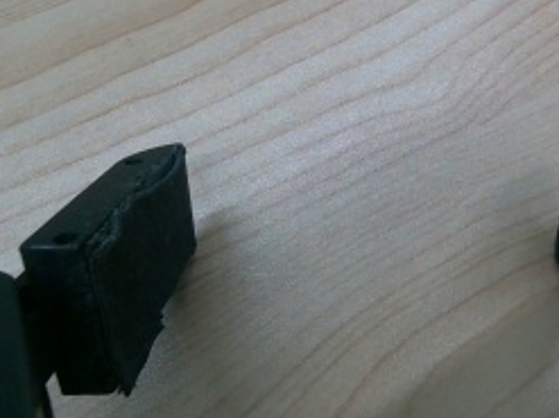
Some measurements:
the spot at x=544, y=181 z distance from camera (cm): 10
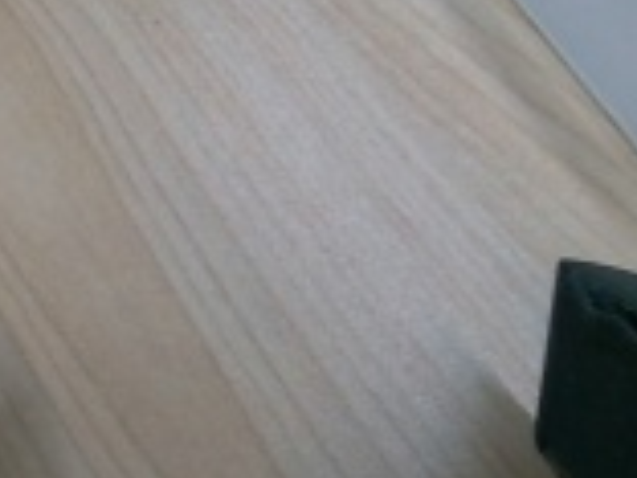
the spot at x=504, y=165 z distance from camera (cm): 13
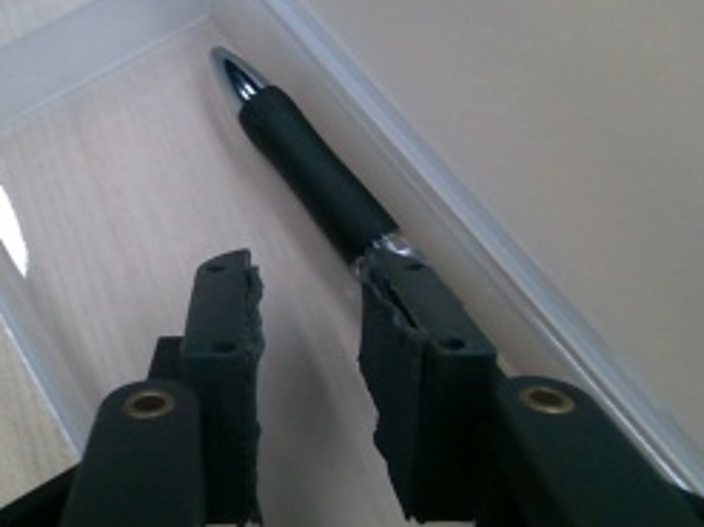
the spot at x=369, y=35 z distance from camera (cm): 14
